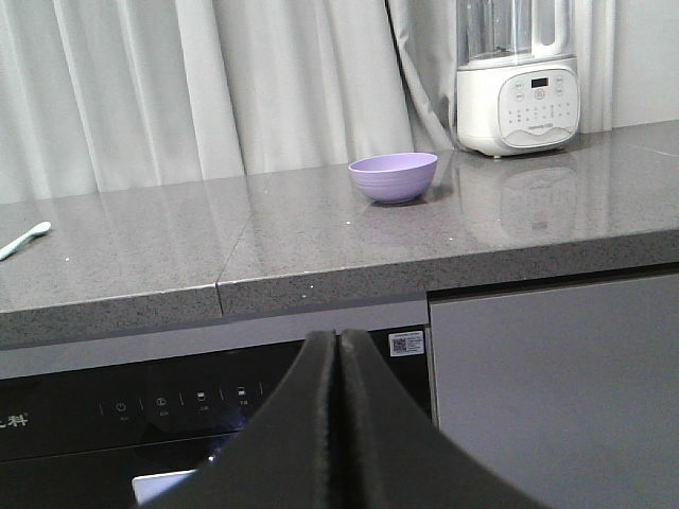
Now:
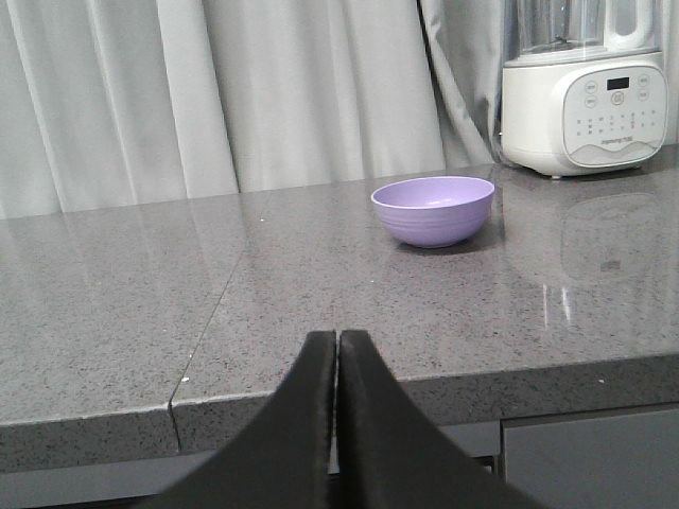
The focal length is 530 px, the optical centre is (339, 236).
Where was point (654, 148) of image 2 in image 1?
[569, 133]
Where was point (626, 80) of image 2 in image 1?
[545, 79]
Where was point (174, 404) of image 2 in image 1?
[219, 284]
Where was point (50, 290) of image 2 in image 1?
[111, 237]
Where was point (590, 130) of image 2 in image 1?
[519, 119]
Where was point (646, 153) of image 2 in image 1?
[564, 136]
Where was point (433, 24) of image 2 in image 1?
[402, 36]
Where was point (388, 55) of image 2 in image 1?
[366, 62]
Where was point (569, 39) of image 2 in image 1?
[507, 48]
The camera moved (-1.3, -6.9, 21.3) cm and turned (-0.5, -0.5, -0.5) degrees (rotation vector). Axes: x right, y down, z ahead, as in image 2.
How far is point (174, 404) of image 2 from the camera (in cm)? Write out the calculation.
Same point in image 1: (219, 284)
Lens distortion: small
Corrected for the turn = (219, 284) rotated by (0.5, 0.5, 0.5) degrees = (224, 278)
Disparity in y = 278 - 404 = -126 px
Pixels from centre = 278 - 236 = 42 px
Depth = (focal length · move down - pixels from centre · move ahead) / disparity = (530 · (-6.9) - 42 · 21.3) / (-126) = (-3657 - 894.6) / (-126) = -4551.6 / (-126) = 36.1 cm
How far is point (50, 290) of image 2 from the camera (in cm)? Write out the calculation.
Same point in image 1: (111, 237)
Lens distortion: small
Corrected for the turn = (111, 237) rotated by (0.5, 0.5, 0.5) degrees = (116, 230)
Disparity in x = 116 - 50 = 66 px
Pixels from centre = 116 - 339 = -223 px
Depth = (focal length · move right - pixels from centre · move ahead) / disparity = (530 · (-1.3) - (-223) · 21.3) / 66 = (-689 - (-4749.9)) / 66 = 4060.9 / 66 = 61.5 cm
